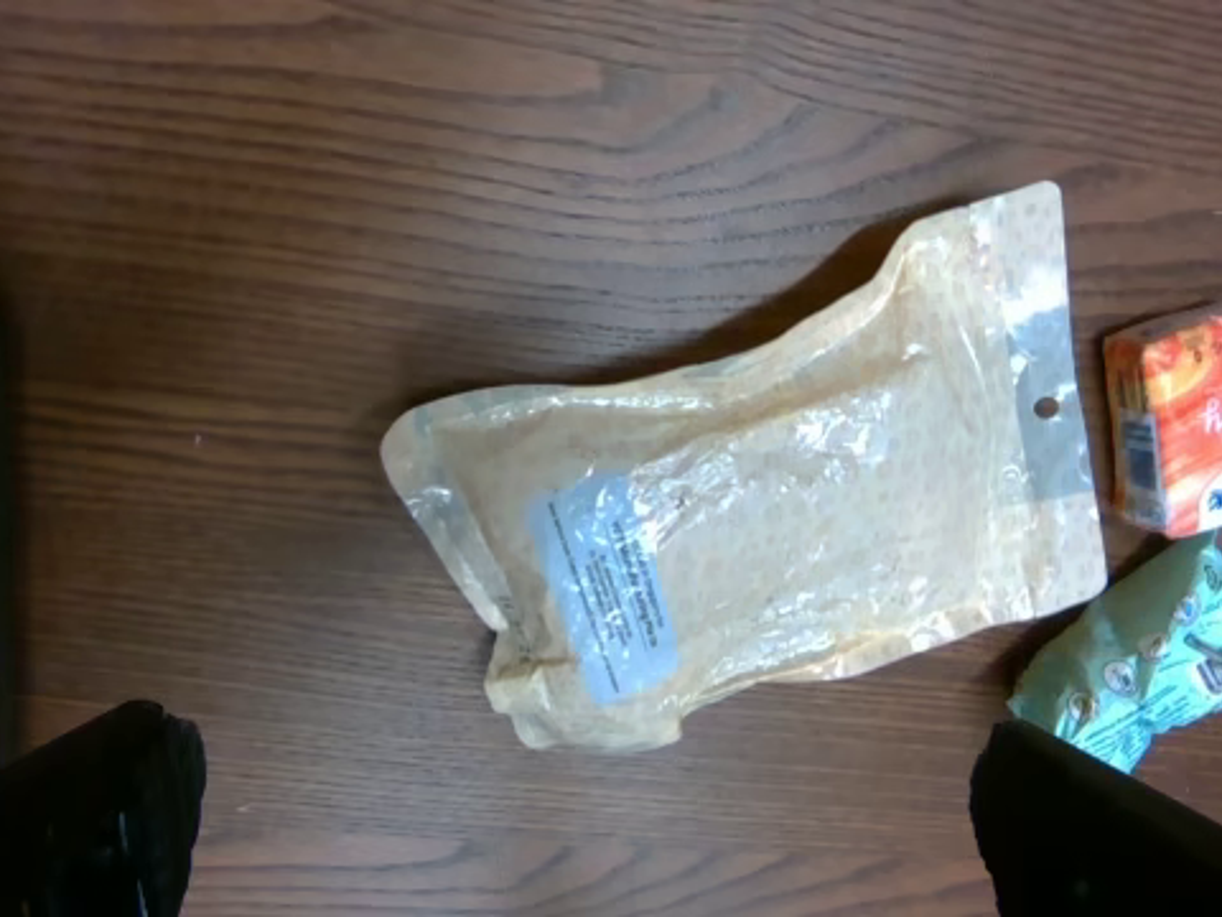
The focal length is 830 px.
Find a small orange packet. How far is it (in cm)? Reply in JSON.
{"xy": [1200, 370], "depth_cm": 28.0}
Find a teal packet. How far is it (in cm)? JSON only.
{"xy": [1162, 661], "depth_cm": 29.8}
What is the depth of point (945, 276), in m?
0.268
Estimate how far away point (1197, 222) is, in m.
0.297
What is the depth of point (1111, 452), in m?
0.310
